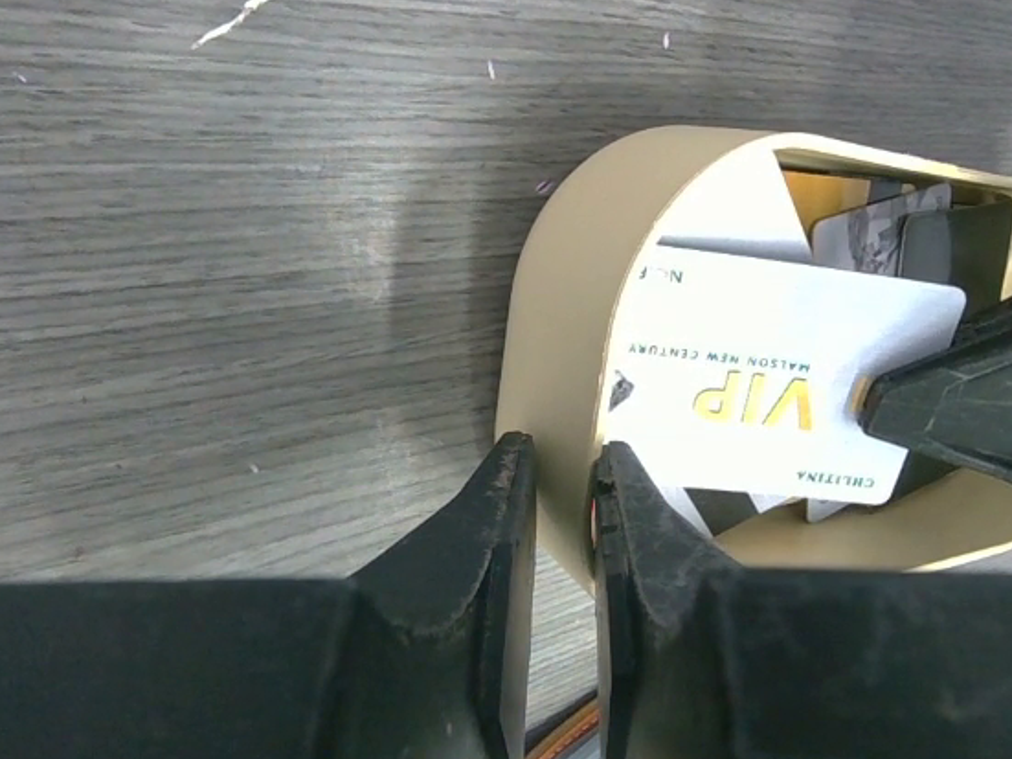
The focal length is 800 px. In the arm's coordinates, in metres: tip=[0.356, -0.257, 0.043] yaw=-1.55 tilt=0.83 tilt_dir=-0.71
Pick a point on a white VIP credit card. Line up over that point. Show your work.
White VIP credit card: pixel (748, 335)
Going straight down, the gripper lands at: (487, 412)
Gap right in the picture: about 0.041 m
Gap up in the picture: about 0.018 m
Picture right, in the arm's axes = (cos(yaw), sin(yaw)) = (cos(-1.55), sin(-1.55)) = (0.021, -1.000)
Picture up, in the arm's axes = (-sin(yaw), cos(yaw)) = (1.000, 0.021)
Move = gap right * picture right + gap up * picture up = 0.041 * (0.021, -1.000) + 0.018 * (1.000, 0.021) = (0.019, -0.041) m
New position = tip + move = (0.356, -0.257) + (0.019, -0.041) = (0.375, -0.298) m
Distance to move = sqrt(0.019^2 + (-0.041)^2) = 0.045 m
Already lined up (within 0.02 m)? 0.045 >= 0.02, so no
